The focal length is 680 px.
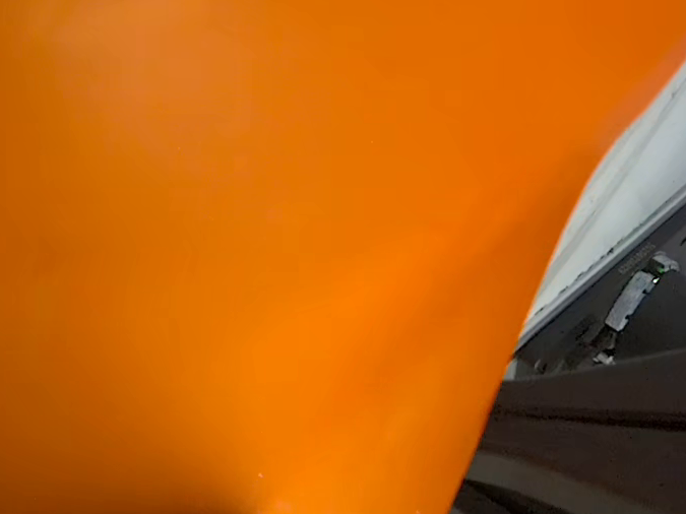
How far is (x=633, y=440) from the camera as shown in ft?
0.459

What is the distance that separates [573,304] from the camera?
0.399 meters

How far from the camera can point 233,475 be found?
3.60 inches

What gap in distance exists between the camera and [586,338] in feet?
1.372

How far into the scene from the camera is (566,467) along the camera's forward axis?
0.139 meters
